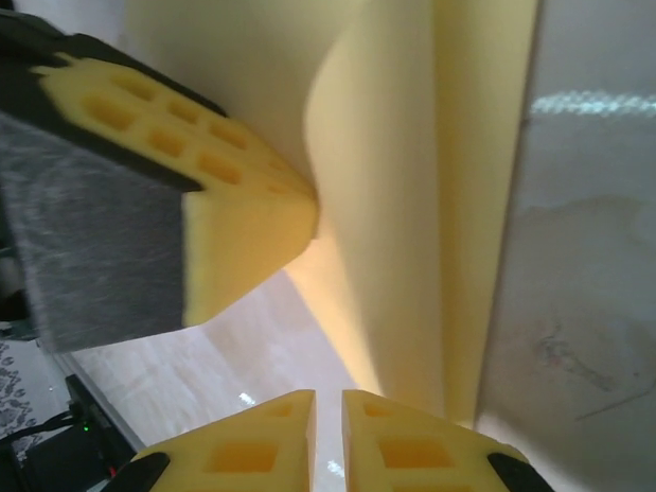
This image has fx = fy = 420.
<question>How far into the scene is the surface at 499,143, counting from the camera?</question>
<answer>Roughly 7.2 centimetres.</answer>
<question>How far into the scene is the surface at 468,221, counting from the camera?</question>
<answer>Roughly 8.0 centimetres.</answer>
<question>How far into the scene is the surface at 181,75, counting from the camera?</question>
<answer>Roughly 13.5 centimetres.</answer>
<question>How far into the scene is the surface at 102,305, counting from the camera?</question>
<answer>Roughly 8.0 centimetres.</answer>
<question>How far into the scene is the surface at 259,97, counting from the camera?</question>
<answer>Roughly 11.2 centimetres.</answer>
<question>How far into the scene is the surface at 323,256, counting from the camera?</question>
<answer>Roughly 11.2 centimetres.</answer>
